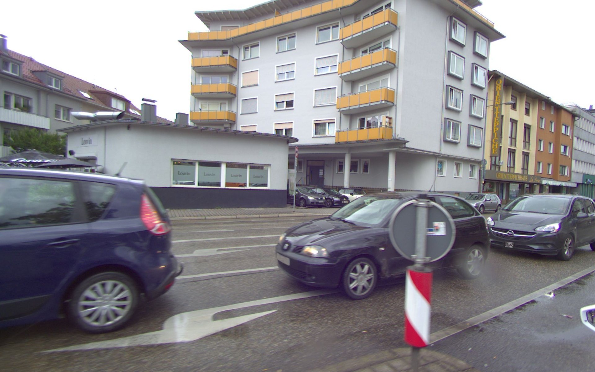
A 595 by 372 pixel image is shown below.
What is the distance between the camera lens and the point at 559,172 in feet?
142

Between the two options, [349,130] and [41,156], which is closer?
[41,156]

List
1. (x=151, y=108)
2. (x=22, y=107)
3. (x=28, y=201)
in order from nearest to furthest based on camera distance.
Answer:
(x=28, y=201), (x=151, y=108), (x=22, y=107)

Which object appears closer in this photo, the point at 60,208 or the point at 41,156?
the point at 60,208

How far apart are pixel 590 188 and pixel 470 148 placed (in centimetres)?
4609

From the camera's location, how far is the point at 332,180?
1263 inches

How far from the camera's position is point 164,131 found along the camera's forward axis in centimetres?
1565

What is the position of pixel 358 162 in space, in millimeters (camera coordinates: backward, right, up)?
(-30598, 5845, 2459)

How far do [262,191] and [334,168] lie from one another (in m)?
15.3

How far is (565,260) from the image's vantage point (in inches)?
259

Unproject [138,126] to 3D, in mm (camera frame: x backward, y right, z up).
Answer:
(-15196, -8026, 2972)

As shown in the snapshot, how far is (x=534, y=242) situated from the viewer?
6835mm

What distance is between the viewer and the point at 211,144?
16666mm

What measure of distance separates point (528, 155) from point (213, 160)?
39334mm

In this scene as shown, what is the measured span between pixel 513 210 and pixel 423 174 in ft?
63.5

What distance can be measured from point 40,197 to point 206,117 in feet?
104

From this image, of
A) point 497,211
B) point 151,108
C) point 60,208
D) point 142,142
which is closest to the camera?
point 60,208

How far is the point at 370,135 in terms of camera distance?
2325cm

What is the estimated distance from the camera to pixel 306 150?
28.9 meters

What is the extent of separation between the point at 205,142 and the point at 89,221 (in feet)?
46.2

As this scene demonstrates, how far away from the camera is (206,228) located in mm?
9932

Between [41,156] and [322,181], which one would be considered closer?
[41,156]

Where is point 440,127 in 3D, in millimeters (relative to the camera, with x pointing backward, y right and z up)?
(-25981, 12003, 4945)
